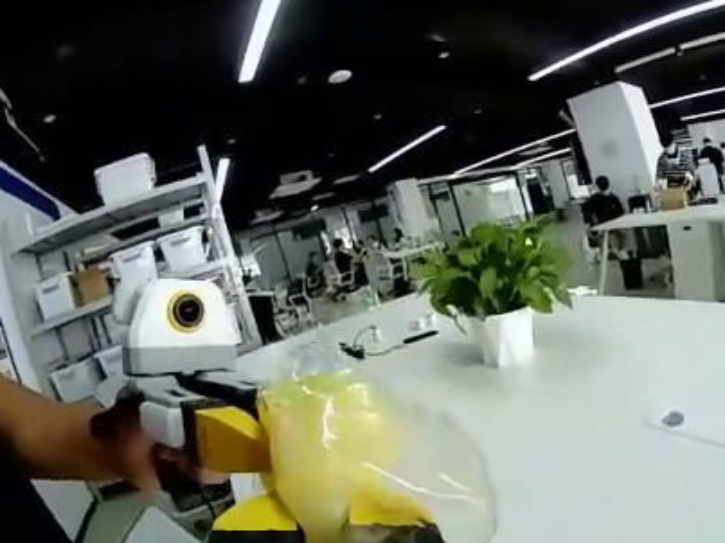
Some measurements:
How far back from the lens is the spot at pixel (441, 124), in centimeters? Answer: about 522.6 centimeters
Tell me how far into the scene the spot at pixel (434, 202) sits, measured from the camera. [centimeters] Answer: about 567.3 centimeters
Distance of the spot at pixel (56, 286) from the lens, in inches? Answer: about 71.2 inches
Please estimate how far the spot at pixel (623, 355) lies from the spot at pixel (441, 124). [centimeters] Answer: about 514.8 centimeters
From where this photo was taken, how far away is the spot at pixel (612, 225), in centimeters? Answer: about 289.9 centimeters
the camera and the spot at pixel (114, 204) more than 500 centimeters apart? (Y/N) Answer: N
